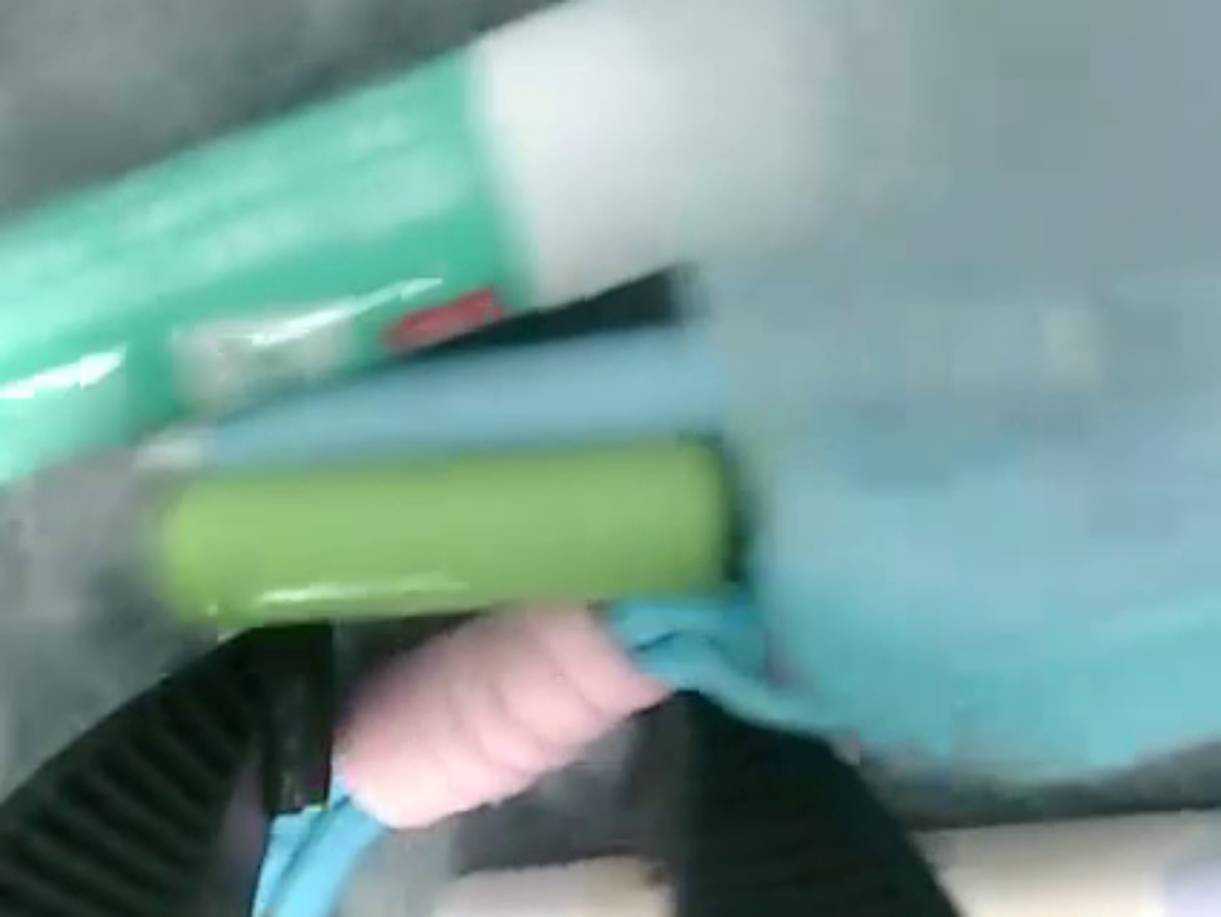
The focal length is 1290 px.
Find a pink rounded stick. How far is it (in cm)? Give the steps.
Pixel: (488, 706)
Opposite edges: (445, 635), (532, 780)
Apparent size = √((532 - 445)² + (780 - 635)²) = 169 px
Physical size ≈ 1.6 cm
Distance = focal length × physical size / apparent size = 1290 × 1.6 / 169 = 12.2 cm
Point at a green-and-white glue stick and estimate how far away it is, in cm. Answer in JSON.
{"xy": [262, 273], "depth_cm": 10.1}
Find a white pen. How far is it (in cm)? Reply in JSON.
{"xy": [1056, 892], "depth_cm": 12.4}
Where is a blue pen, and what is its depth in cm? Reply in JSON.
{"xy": [460, 411], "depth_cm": 11.2}
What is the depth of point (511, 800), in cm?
12.7
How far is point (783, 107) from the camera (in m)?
0.100
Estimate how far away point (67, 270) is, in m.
0.104
